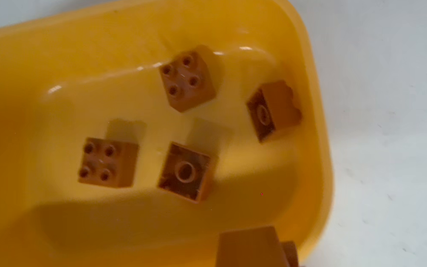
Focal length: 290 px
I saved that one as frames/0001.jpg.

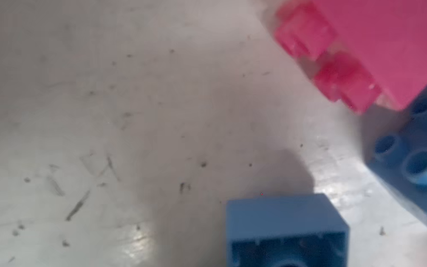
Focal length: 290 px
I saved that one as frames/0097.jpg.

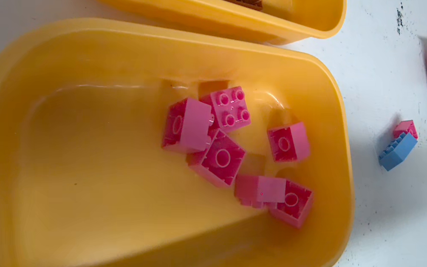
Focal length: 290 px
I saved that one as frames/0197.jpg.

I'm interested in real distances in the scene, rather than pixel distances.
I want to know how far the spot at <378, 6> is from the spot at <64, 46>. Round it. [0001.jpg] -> roughly 9 inches
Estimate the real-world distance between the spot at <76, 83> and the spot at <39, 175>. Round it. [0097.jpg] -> roughly 1 inch
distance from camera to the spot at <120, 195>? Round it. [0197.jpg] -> roughly 8 inches
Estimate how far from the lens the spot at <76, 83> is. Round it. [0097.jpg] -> roughly 3 inches
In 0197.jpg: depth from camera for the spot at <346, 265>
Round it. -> roughly 13 inches
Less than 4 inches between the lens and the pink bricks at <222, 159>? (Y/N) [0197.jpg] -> N
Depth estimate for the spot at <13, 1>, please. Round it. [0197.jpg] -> roughly 7 inches
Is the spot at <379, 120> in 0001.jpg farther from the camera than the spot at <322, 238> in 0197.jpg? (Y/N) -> N
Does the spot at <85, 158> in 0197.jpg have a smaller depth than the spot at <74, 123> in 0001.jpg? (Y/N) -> Y
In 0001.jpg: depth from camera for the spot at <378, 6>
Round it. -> roughly 8 inches
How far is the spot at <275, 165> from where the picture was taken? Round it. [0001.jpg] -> roughly 8 inches
